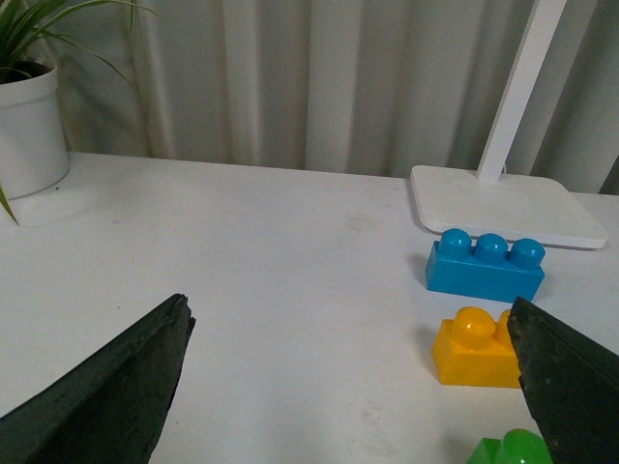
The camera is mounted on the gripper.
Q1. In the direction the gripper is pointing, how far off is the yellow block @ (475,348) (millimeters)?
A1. 108 millimeters

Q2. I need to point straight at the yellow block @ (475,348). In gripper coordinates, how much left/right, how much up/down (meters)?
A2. right: 0.102 meters, down: 0.128 meters

